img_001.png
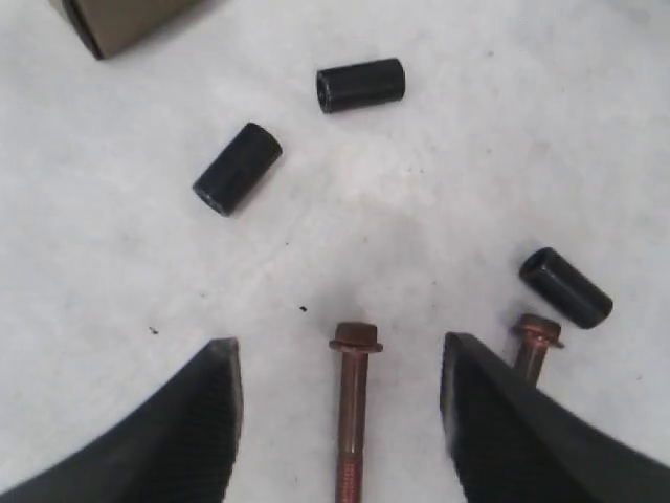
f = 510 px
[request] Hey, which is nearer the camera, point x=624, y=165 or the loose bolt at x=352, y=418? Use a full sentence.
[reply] Measured from the camera, the closer of point x=624, y=165 and the loose bolt at x=352, y=418 is the loose bolt at x=352, y=418.
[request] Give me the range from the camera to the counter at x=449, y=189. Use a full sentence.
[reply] The estimated depth of the counter at x=449, y=189 from the camera is 21.6 cm.
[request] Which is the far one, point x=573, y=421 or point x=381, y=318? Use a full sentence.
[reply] In terms of distance to the camera, between point x=573, y=421 and point x=381, y=318 the larger belongs to point x=381, y=318.
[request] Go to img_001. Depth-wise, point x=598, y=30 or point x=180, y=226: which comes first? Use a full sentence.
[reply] In the depth comparison of point x=598, y=30 and point x=180, y=226, the closer one is point x=180, y=226.
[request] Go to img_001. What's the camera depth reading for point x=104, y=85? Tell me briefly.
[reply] Point x=104, y=85 lies at roughly 19.7 cm from the camera.
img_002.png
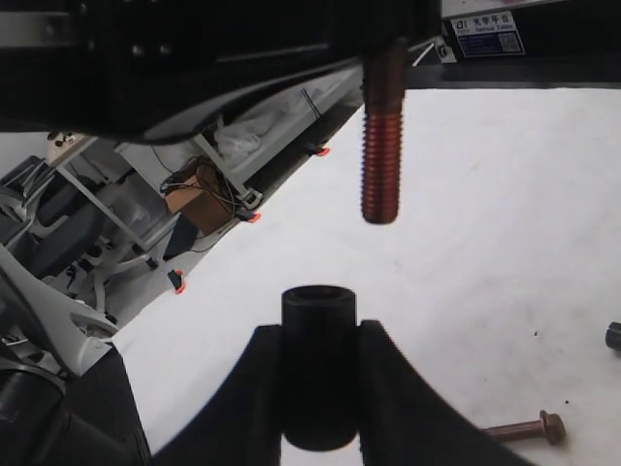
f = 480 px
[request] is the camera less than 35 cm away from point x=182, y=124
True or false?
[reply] true
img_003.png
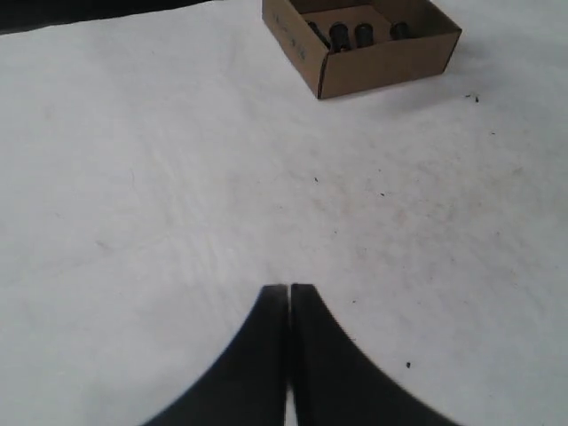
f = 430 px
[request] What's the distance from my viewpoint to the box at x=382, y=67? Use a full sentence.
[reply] Measured from the camera, the box at x=382, y=67 is 42.7 cm away.
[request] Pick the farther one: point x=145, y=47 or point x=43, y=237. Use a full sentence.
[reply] Between point x=145, y=47 and point x=43, y=237, the one lying at greater depth is point x=145, y=47.
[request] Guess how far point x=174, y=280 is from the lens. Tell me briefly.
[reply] Along the camera's viewing axis, point x=174, y=280 is 29.5 cm out.
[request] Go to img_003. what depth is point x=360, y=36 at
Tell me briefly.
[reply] The range from the camera to point x=360, y=36 is 47.8 cm.
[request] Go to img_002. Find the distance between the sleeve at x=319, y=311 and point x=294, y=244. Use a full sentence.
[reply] The sleeve at x=319, y=311 and point x=294, y=244 sit about 54.7 cm from each other.
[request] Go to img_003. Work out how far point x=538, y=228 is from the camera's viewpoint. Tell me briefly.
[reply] Measured from the camera, point x=538, y=228 is 34.9 cm away.
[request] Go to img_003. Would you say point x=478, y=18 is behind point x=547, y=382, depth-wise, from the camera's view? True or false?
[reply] true
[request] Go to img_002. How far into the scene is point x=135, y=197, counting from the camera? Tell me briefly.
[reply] The depth at point x=135, y=197 is 312.9 cm.
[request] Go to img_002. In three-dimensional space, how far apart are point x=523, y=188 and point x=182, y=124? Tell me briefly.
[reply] As the crow flies, point x=523, y=188 to point x=182, y=124 is 42.1 cm.
